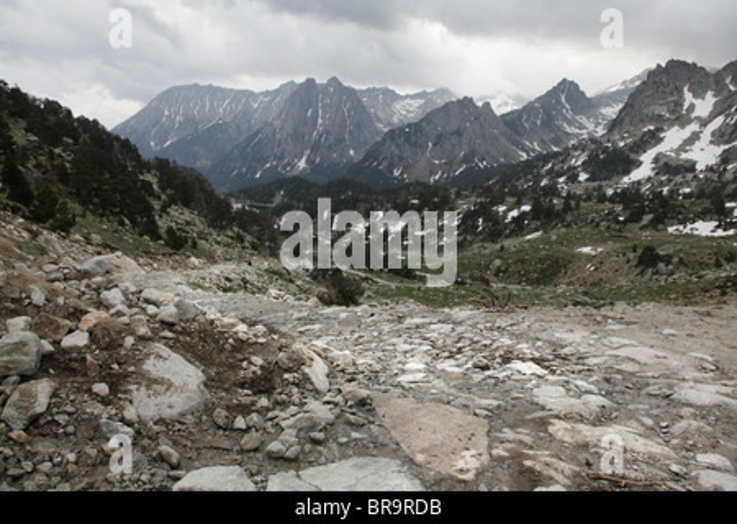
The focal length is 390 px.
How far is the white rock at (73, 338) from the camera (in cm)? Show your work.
Edges: (60, 343), (89, 340)
Real size ≈ 38.2 cm
Size in pixels = √((89 - 60)² + (343 - 340)²) = 29 px
Distance = focal length · real size / size in pixels = 390 · 38.2 / 29 = 513.7 cm
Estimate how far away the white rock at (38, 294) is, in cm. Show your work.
Edges: (37, 285), (37, 306)
Real size ≈ 29.4 cm
Size in pixels = 306 - 285 = 21 px
Distance = focal length · real size / size in pixels = 390 · 29.4 / 21 = 546.0 cm
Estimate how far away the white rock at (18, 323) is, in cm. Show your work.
Edges: (5, 325), (31, 322)
Real size ≈ 32.3 cm
Size in pixels = √((31 - 5)² + (325 - 322)²) = 26 px
Distance = focal length · real size / size in pixels = 390 · 32.3 / 26 = 484.5 cm
